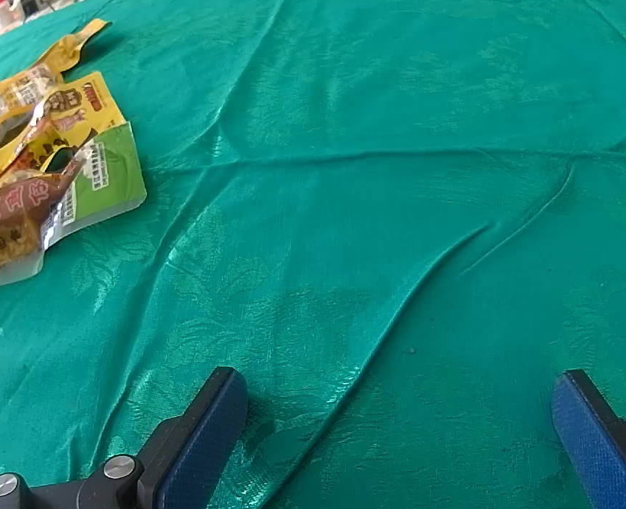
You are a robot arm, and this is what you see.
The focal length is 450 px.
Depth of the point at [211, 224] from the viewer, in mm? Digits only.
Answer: 165
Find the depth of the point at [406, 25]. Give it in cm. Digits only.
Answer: 25.0
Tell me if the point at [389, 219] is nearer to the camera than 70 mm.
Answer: No
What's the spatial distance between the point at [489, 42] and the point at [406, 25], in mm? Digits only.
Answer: 54
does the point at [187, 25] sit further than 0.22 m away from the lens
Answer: Yes
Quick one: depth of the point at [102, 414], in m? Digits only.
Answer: 0.124
